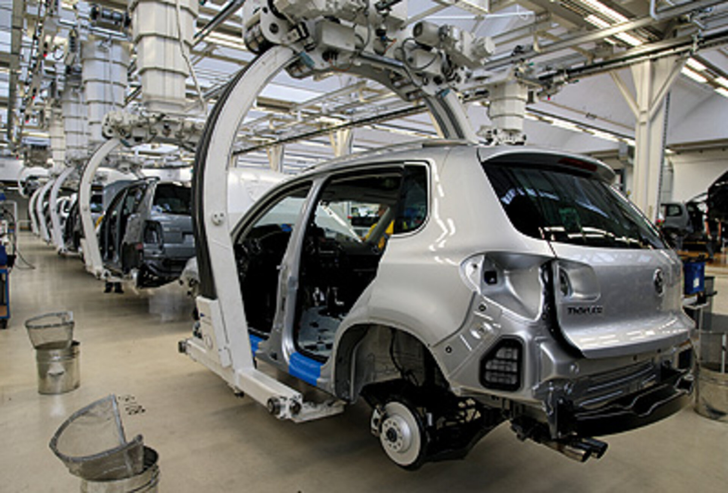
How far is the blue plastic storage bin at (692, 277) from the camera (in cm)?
363.5
